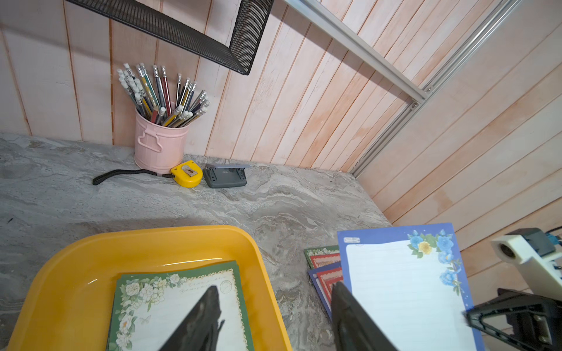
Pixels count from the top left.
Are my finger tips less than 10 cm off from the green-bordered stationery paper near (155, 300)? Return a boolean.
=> false
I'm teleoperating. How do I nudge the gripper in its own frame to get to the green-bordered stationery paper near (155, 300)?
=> left by 16.4 cm, down by 17.0 cm, forward by 10.7 cm
